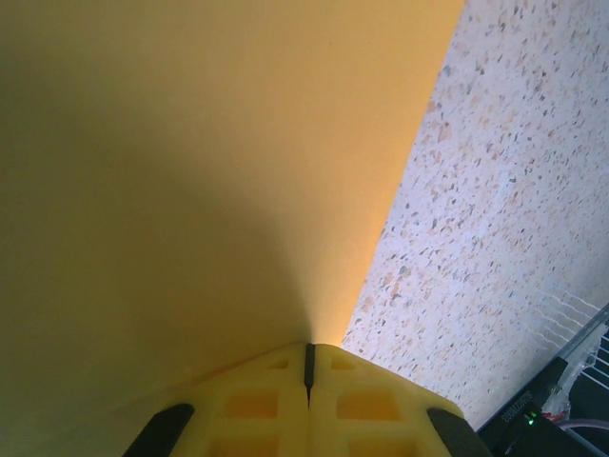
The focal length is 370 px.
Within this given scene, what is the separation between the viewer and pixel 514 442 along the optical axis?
1.008 feet

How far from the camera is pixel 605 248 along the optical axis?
28.3cm

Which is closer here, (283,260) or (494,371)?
(283,260)

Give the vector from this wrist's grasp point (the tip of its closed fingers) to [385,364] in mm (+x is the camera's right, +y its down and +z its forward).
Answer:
(27, 13, 34)

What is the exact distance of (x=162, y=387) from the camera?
0.071m

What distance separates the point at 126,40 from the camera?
0.043 meters

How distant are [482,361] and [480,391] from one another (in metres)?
0.043

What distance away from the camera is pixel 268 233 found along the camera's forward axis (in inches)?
2.76

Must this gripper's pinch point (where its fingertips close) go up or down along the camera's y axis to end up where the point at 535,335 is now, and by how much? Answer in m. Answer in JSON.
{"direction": "down", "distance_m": 0.043}

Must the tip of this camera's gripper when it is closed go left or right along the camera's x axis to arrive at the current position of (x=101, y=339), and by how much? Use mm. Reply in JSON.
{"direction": "left", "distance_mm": 34}

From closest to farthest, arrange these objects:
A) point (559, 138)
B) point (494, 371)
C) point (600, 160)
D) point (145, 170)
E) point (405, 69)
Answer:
point (145, 170) → point (405, 69) → point (559, 138) → point (600, 160) → point (494, 371)

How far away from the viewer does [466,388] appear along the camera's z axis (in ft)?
0.686

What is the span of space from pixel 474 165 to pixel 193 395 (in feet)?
0.301

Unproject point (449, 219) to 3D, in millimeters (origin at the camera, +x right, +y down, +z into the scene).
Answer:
(43, -3, 110)

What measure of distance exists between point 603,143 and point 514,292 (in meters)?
0.080

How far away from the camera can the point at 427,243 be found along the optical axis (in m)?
0.108

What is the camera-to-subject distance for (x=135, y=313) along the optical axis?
60 millimetres

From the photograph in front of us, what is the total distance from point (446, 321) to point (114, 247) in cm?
12.8

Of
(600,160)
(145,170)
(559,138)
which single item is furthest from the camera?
(600,160)

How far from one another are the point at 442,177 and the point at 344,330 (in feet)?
0.160

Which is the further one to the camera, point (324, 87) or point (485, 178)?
point (485, 178)

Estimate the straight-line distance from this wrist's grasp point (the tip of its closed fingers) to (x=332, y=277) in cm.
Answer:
2.4

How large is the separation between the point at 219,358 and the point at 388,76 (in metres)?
0.066

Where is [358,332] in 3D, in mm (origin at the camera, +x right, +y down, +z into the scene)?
(15, 30, 106)

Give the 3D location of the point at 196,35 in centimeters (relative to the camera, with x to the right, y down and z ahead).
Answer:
(-1.4, -2.5, 4.8)

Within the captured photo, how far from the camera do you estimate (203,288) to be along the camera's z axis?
6.6 cm

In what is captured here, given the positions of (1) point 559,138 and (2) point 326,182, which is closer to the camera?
(2) point 326,182
